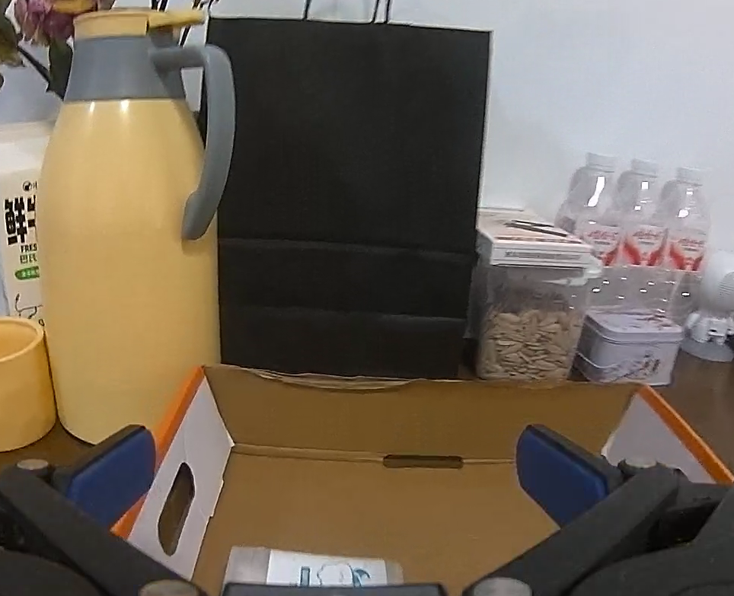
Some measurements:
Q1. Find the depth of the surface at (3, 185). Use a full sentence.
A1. The camera sees the surface at (3, 185) at a depth of 39.2 centimetres.

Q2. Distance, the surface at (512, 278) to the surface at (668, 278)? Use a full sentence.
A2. The distance of the surface at (512, 278) from the surface at (668, 278) is about 24.8 centimetres.

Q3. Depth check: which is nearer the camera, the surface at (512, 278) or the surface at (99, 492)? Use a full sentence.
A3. From the camera's viewpoint, the closer of the surface at (512, 278) and the surface at (99, 492) is the surface at (99, 492).

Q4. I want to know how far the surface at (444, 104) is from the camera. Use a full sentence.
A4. The depth of the surface at (444, 104) is 46.8 centimetres.

